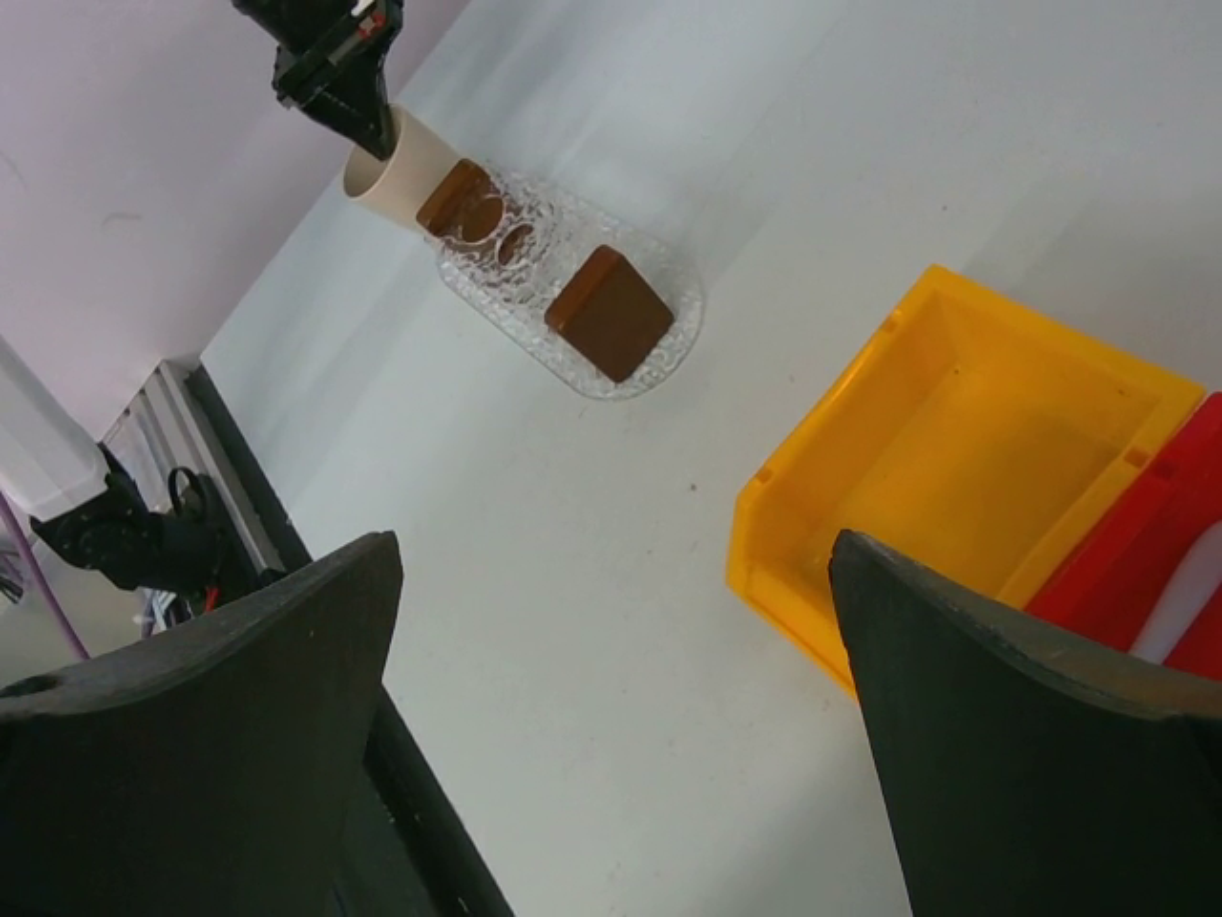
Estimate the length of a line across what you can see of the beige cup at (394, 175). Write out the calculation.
Actual span ≈ 7.1 cm
Edges: (376, 210), (422, 124)
Apparent span = √((422 - 376)² + (210 - 124)²) = 98 px
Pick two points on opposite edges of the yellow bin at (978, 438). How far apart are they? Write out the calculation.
Actual span ≈ 11.6 cm
Edges: (841, 380), (1056, 566)
Apparent span = √((1056 - 841)² + (566 - 380)²) = 284 px
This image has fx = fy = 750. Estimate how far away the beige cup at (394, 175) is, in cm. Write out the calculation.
Distance from the camera = focal length × actual span / apparent span = 750 × 7.1 / 98 = 54.3 cm
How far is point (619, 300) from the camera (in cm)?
45.3
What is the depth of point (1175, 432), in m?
0.271
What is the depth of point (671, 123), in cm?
56.3
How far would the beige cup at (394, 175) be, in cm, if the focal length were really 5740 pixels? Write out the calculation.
Distance from the camera = focal length × actual span / apparent span = 5740 × 7.1 / 98 = 415.9 cm
